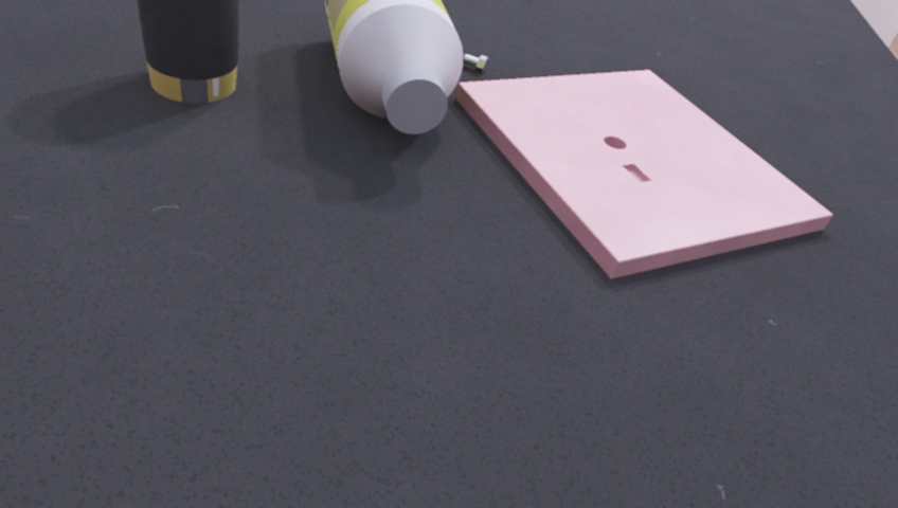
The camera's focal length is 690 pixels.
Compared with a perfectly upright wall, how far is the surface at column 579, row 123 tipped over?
90 deg
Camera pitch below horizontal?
40 deg
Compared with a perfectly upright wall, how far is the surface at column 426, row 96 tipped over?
0 deg
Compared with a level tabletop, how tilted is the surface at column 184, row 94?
85 deg
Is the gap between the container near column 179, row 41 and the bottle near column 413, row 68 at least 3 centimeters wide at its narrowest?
yes
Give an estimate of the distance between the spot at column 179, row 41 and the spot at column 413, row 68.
11 centimeters
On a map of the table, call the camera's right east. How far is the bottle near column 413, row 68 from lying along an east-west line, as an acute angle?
77 deg
